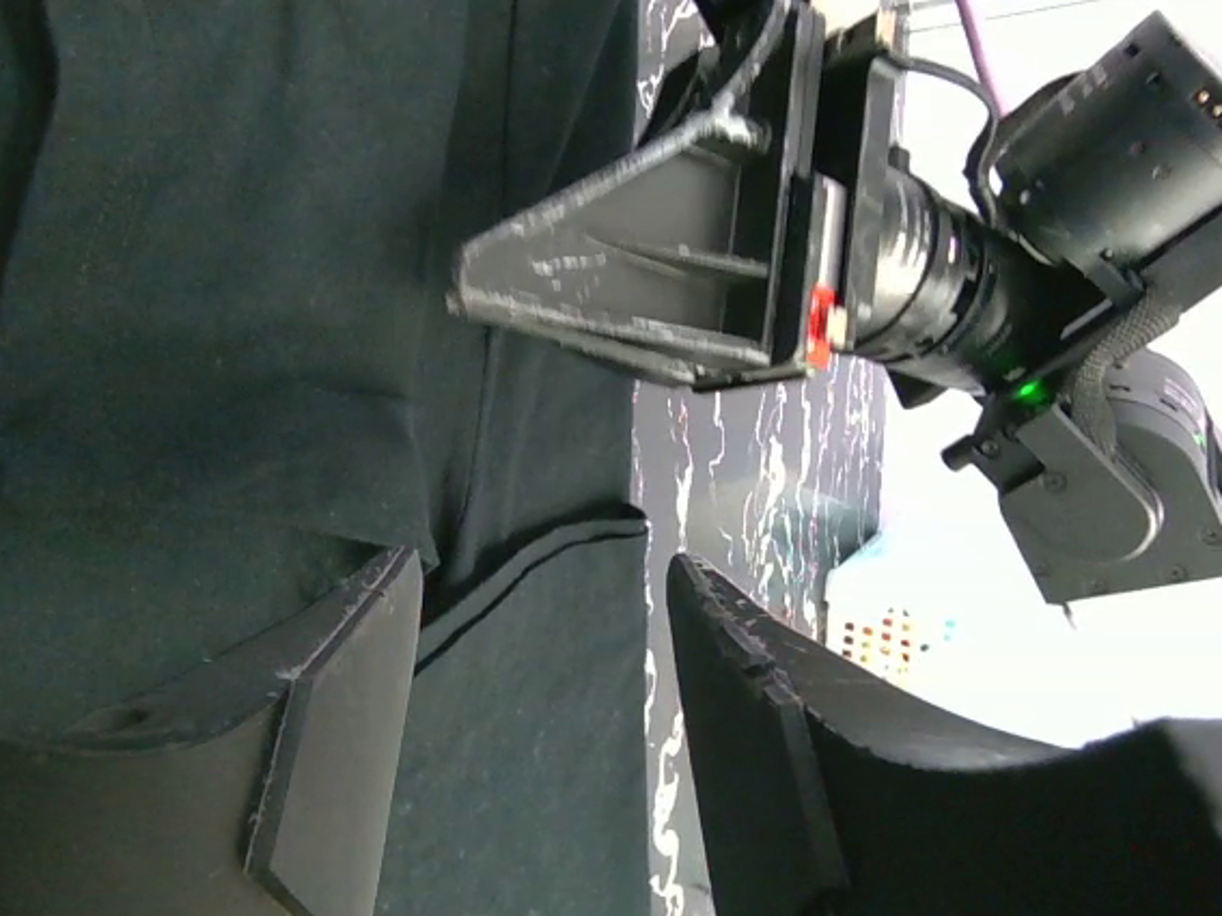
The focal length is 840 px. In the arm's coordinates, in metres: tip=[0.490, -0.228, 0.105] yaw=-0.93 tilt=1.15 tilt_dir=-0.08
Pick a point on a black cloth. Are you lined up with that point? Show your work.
Black cloth: pixel (175, 182)
Spot straight below the gripper: (241, 527)
Offset right in the picture ≈ -0.013 m
Offset up in the picture ≈ 0.076 m
Picture right, in the arm's axes = (cos(yaw), sin(yaw)) = (cos(-0.93), sin(-0.93)) = (0.598, -0.802)
Picture up, in the arm's axes = (-sin(yaw), cos(yaw)) = (0.802, 0.598)
Move = offset right × picture right + offset up × picture up = -0.013 × (0.598, -0.802) + 0.076 × (0.802, 0.598) = (0.053, 0.056) m
New position = tip + move = (0.490, -0.228) + (0.053, 0.056) = (0.543, -0.172) m
Length of the move = √(0.053² + 0.056²) = 0.077 m
Lined up (within 0.02 m)? 0.077 ≥ 0.02, so no
